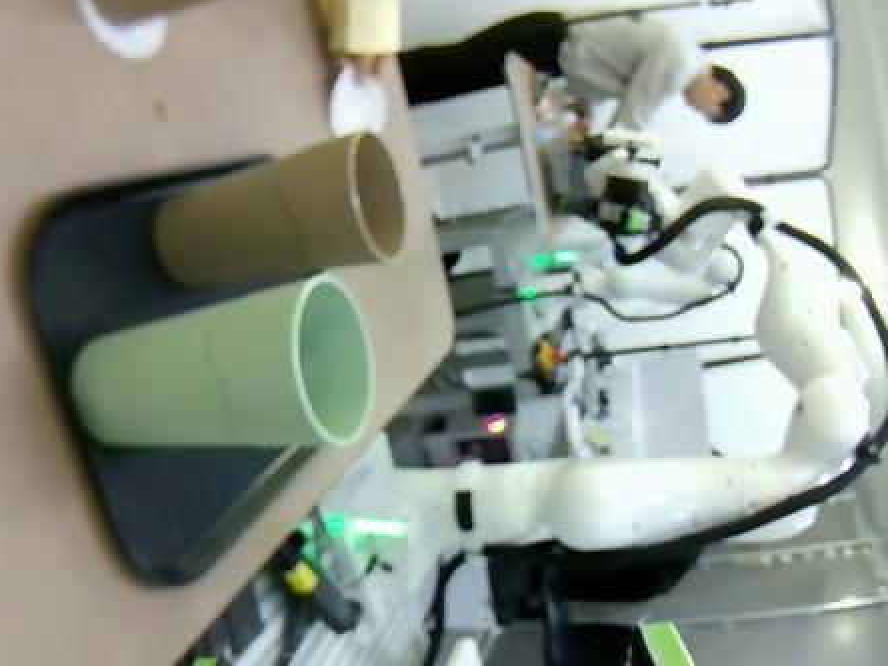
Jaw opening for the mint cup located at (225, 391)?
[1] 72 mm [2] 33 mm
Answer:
1
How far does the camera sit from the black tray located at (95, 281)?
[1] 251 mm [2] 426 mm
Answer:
2
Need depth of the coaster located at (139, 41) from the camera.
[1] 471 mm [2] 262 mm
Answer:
1
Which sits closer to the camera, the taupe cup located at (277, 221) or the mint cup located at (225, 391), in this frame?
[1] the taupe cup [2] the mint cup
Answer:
2
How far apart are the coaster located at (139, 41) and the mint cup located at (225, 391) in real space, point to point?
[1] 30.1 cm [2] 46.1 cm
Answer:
1
